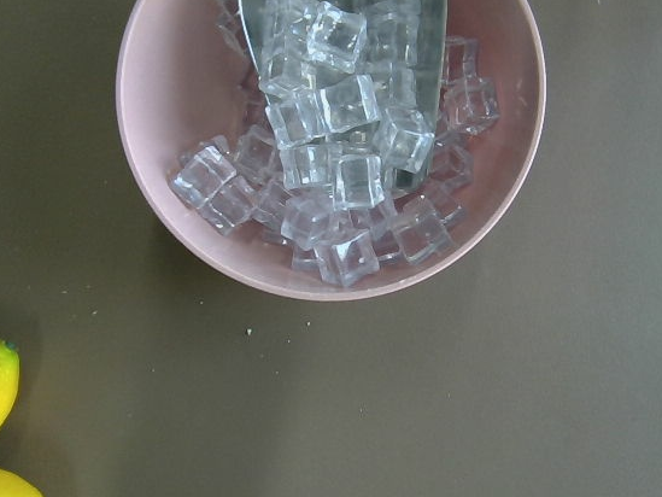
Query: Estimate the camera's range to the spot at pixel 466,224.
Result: 0.273 meters
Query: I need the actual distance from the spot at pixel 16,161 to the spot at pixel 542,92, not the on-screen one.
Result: 0.321 meters
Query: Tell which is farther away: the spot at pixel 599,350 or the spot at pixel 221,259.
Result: the spot at pixel 599,350
